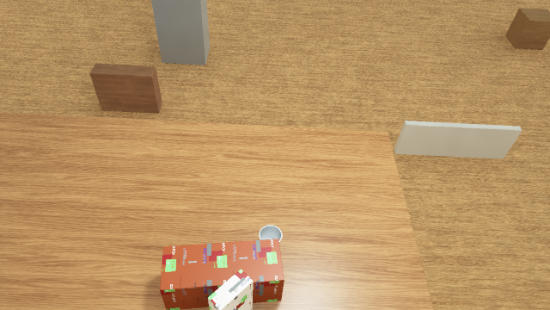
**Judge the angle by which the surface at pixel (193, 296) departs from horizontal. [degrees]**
90°.

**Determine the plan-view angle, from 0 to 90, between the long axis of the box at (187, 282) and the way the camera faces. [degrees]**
80°.

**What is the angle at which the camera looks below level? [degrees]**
46°.

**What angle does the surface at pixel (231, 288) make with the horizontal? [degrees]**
0°.

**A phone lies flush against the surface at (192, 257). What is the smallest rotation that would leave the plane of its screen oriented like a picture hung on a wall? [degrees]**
90°.

